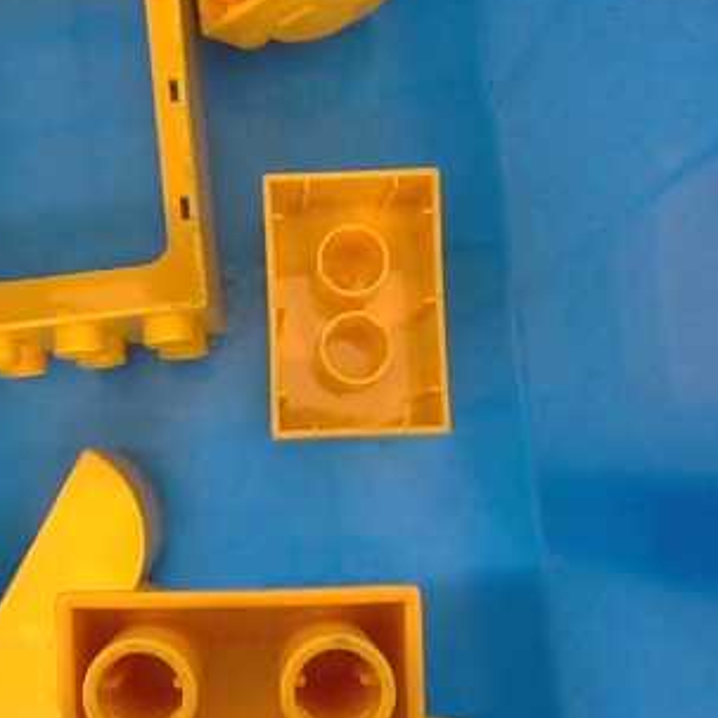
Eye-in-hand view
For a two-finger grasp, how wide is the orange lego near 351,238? 31 mm
